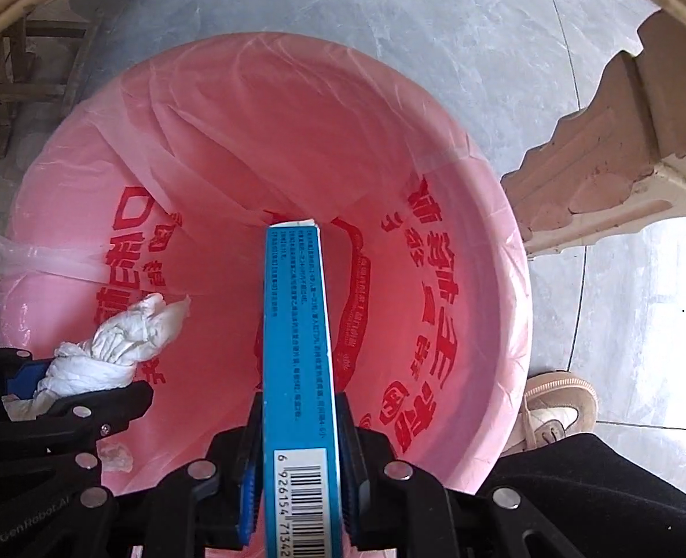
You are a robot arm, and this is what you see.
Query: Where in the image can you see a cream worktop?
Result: I don't see the cream worktop anywhere in the frame.
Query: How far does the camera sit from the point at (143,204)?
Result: approximately 21.4 centimeters
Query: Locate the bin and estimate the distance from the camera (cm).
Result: (411,126), 12.2 centimeters
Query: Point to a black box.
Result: This photo doesn't show any black box.
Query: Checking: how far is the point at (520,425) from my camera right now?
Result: approximately 29.1 centimeters
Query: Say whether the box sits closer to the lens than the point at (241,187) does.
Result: yes
